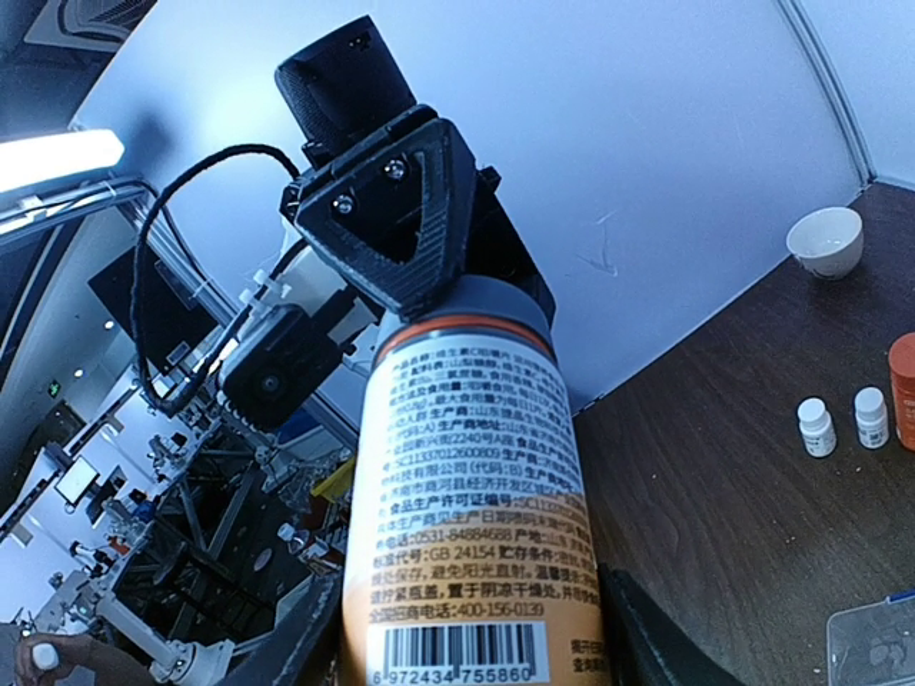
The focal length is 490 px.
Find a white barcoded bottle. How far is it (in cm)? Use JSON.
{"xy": [472, 585], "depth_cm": 6.7}
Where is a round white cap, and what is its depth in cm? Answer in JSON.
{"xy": [868, 400], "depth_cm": 33.3}
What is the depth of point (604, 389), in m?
0.791
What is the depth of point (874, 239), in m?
0.513
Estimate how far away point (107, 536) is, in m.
2.436
